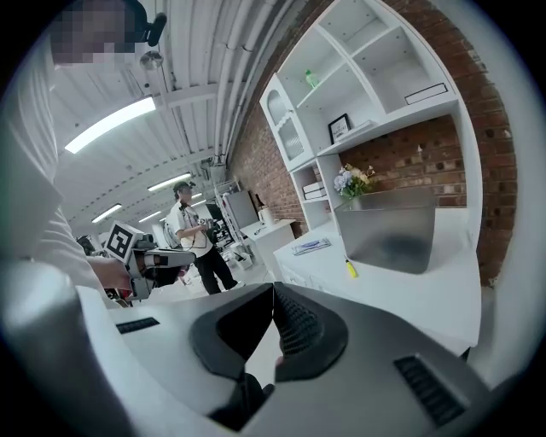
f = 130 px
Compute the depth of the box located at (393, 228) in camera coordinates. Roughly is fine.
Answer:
Approximately 30 centimeters
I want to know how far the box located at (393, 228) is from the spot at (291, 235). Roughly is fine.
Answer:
Approximately 140 centimeters
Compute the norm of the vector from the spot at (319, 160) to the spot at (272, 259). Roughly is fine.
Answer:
Approximately 127 centimeters
